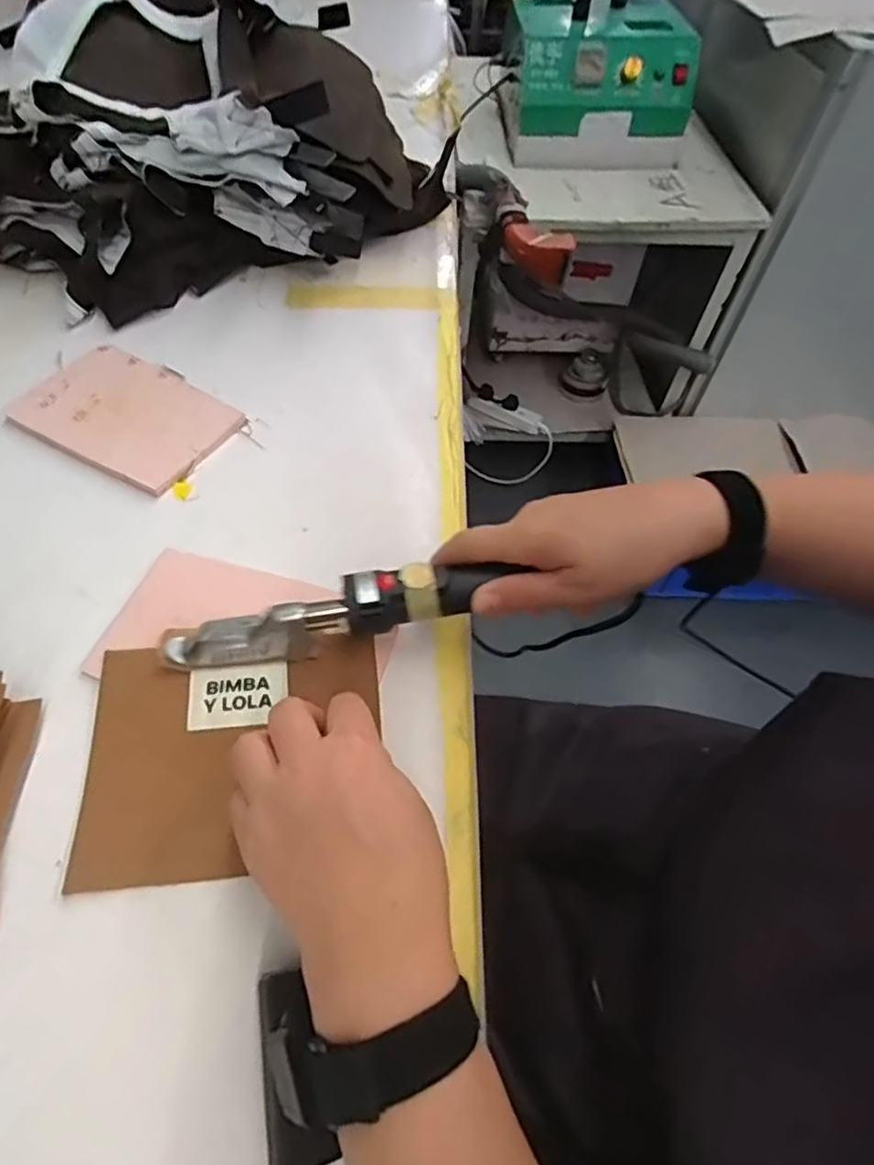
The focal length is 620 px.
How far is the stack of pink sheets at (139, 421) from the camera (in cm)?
52.3
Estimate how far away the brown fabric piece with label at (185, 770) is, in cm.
36.0
